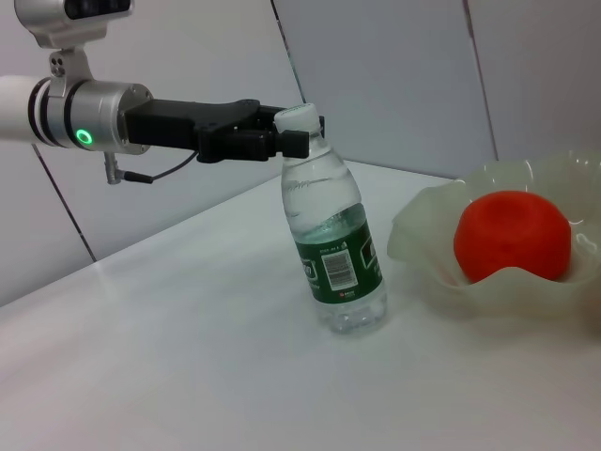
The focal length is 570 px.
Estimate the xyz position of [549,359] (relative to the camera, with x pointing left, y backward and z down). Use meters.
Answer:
(-0.155, -0.368, 0.085)

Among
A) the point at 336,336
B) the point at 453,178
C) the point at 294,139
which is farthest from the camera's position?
the point at 453,178

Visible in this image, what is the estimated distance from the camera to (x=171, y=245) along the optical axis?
2.602 feet

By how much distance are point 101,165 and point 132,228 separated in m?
0.10

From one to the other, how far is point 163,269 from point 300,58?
1.292 feet

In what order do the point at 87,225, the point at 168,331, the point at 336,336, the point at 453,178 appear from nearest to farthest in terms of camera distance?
1. the point at 336,336
2. the point at 168,331
3. the point at 453,178
4. the point at 87,225

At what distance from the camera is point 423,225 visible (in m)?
0.51

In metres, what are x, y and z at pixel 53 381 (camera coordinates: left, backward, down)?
(0.242, -0.547, 0.147)

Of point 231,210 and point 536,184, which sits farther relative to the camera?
point 231,210

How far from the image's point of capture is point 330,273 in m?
0.43

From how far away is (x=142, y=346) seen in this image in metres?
0.55

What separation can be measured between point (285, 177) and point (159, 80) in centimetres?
48.2

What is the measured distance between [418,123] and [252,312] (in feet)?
1.06

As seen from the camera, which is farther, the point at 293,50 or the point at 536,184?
the point at 293,50

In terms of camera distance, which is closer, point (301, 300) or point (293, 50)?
point (301, 300)

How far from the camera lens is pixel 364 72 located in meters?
0.75

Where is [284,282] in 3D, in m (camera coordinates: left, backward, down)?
(0.024, -0.583, 0.057)

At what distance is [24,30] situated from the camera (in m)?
0.73

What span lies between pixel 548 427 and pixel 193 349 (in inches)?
12.18

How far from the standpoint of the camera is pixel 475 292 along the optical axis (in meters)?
0.40

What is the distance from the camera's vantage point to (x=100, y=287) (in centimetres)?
72.8

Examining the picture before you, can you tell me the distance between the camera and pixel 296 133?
0.39 m

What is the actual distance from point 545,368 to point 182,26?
679 millimetres
